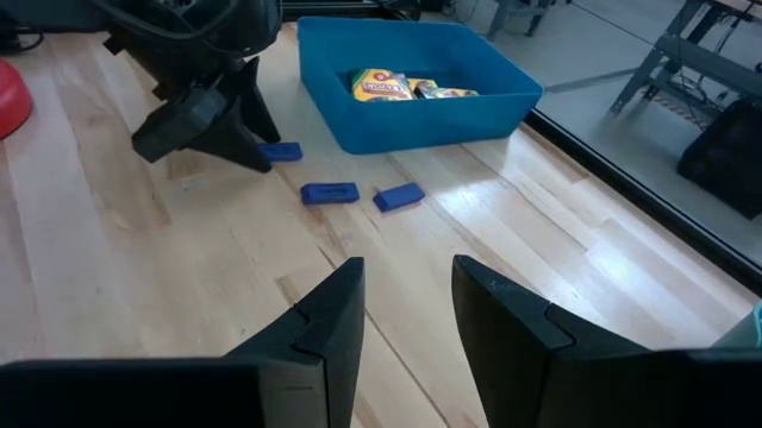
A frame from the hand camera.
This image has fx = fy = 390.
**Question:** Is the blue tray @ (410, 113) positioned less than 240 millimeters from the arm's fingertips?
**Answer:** no

